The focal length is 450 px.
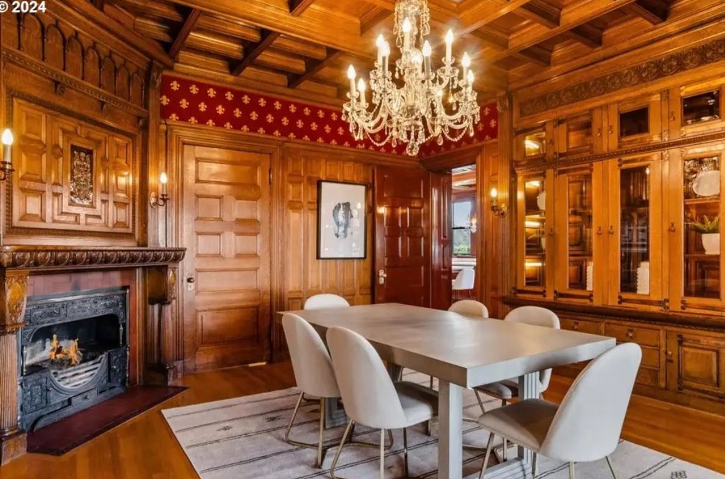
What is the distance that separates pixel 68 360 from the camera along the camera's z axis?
3370mm

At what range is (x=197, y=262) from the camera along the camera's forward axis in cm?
455

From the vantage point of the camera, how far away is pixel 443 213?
612cm

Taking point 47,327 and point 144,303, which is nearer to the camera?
point 47,327

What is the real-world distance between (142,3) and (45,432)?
10.4ft

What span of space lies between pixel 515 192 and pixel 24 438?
4.49 metres

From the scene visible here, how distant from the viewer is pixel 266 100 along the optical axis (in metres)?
4.98

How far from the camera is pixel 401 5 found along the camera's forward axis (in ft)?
9.26

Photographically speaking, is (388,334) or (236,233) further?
(236,233)

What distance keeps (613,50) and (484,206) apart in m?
1.90

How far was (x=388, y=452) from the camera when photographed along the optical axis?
9.03ft

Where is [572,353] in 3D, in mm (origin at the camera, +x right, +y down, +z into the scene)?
(1017, 550, 2173)

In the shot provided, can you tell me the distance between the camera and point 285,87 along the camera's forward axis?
16.5 ft

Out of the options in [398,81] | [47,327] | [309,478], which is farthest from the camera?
[398,81]

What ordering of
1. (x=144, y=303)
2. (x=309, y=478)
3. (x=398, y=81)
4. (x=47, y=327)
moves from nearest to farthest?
(x=309, y=478), (x=47, y=327), (x=144, y=303), (x=398, y=81)

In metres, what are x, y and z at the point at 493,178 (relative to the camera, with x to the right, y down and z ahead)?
(1.44, -0.66, 4.94)

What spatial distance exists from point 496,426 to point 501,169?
3263mm

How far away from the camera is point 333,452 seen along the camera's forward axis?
2.77 metres

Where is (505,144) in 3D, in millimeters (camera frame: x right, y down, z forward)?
(1519, -1010, 4782)

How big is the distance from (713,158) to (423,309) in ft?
8.06

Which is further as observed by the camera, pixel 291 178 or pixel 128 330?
pixel 291 178

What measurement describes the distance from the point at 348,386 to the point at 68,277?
248 cm

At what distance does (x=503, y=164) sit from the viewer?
4789mm
